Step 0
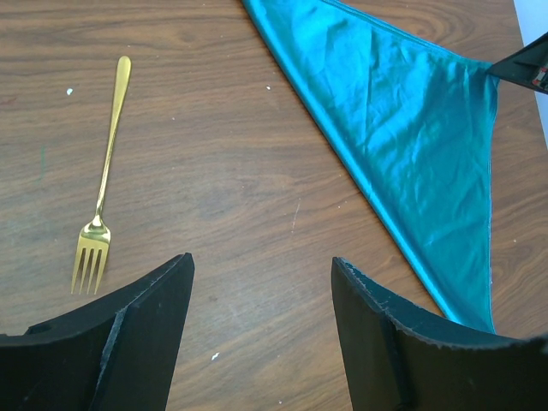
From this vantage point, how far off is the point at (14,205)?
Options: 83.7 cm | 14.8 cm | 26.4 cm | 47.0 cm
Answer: 26.4 cm
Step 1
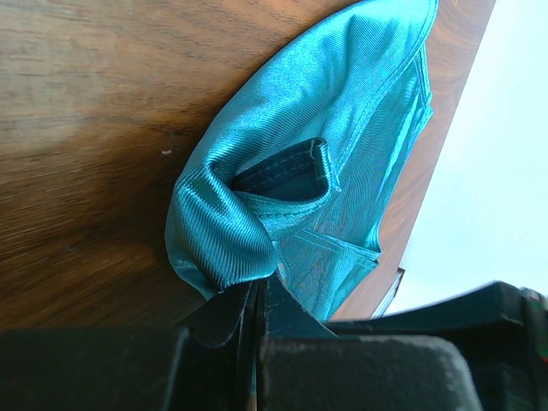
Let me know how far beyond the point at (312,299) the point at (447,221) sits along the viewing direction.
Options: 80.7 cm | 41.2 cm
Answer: 41.2 cm
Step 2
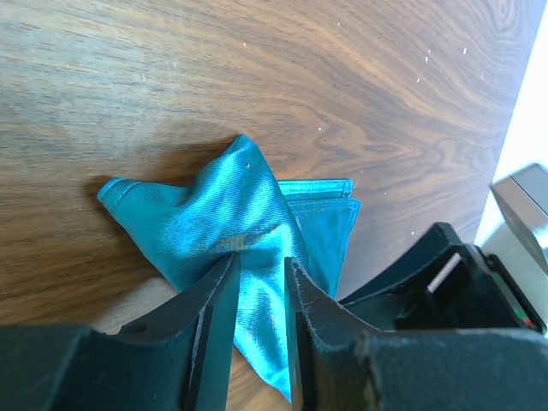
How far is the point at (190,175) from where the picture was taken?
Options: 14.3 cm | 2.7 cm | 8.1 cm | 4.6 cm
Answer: 14.3 cm
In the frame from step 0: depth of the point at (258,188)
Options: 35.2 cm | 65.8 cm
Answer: 35.2 cm
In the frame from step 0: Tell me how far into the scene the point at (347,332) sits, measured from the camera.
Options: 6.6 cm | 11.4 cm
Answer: 11.4 cm
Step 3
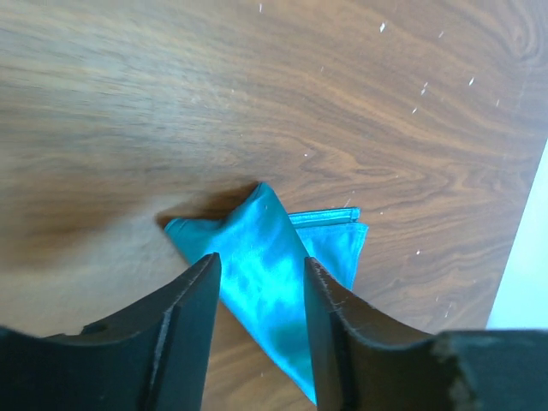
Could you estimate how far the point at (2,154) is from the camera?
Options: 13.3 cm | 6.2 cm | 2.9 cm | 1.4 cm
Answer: 13.3 cm
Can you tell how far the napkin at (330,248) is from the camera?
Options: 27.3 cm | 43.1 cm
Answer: 27.3 cm
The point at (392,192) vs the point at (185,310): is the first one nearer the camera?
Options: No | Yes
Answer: No
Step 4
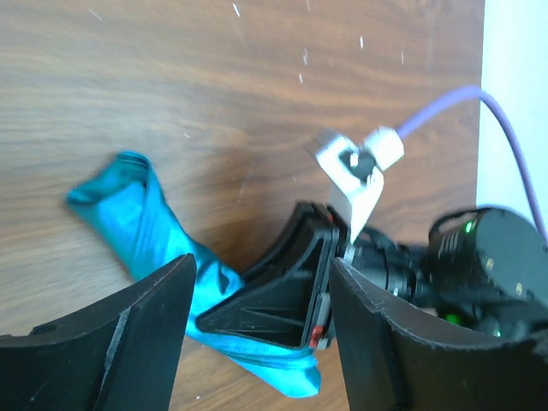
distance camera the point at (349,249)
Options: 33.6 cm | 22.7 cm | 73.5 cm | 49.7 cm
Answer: 22.7 cm
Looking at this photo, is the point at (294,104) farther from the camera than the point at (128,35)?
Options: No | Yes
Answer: Yes
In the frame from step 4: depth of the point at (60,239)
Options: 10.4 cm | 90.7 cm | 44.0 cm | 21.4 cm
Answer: 21.4 cm
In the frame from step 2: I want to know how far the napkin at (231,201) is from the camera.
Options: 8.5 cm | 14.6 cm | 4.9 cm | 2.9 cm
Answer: 14.6 cm
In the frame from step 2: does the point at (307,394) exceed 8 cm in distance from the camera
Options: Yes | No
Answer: No
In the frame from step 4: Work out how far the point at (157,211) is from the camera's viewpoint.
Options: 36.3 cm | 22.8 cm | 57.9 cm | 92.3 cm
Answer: 22.8 cm
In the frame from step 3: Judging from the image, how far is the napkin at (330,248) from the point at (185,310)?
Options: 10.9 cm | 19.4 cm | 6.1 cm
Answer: 19.4 cm
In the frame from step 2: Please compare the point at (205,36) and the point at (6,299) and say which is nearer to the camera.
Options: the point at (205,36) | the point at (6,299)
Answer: the point at (6,299)
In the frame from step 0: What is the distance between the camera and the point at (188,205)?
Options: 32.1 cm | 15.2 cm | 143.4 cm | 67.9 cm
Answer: 32.1 cm
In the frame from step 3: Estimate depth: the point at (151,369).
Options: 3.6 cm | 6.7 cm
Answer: 6.7 cm
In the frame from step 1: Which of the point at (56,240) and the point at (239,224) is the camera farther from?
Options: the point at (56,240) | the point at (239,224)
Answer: the point at (239,224)
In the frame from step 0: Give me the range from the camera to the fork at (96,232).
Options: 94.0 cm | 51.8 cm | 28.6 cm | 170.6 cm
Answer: 28.6 cm
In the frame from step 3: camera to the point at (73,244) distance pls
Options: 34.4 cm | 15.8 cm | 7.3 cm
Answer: 15.8 cm
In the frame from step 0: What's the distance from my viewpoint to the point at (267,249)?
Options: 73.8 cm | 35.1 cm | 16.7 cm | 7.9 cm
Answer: 35.1 cm
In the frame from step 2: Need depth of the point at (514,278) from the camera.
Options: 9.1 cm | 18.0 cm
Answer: 18.0 cm
